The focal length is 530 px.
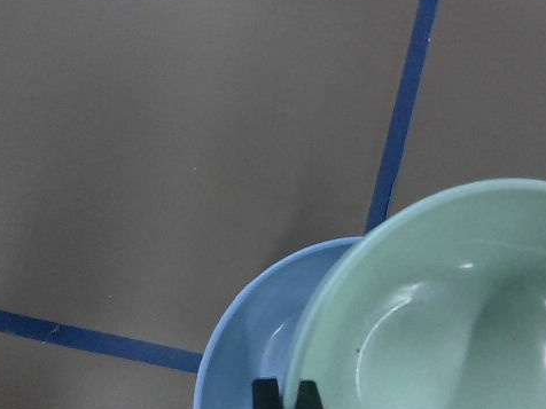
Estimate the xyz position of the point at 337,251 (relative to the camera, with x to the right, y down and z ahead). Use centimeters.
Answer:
(2.7, 1.9, 22.2)

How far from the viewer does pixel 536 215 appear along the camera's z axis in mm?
169

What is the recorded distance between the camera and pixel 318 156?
0.885 feet

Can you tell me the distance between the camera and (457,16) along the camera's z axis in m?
0.28

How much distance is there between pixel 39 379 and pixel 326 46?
0.706 feet

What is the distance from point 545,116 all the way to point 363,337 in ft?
0.56

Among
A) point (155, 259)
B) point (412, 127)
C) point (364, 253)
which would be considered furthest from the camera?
point (412, 127)

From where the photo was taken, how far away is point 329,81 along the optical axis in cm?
27.3

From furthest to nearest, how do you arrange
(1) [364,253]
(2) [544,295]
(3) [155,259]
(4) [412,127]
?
(4) [412,127], (3) [155,259], (2) [544,295], (1) [364,253]

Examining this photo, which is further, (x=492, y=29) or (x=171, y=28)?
(x=492, y=29)

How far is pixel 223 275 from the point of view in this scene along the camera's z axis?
10.22 inches

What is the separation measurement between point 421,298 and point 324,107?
4.66 inches

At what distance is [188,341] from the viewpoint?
0.26 metres

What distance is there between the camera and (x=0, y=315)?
9.63 inches

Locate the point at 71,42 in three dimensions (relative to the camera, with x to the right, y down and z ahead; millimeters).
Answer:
(-98, -79, 258)

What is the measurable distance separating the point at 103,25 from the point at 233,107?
75 millimetres

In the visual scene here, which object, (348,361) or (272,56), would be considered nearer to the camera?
(348,361)

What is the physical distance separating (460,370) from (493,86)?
0.515 feet

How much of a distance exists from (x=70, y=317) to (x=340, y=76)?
0.585 ft

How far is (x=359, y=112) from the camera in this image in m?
0.27

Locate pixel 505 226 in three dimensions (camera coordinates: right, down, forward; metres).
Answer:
(0.073, 0.007, 0.172)

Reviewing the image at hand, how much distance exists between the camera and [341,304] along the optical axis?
173 millimetres

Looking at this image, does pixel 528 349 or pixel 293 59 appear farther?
pixel 293 59
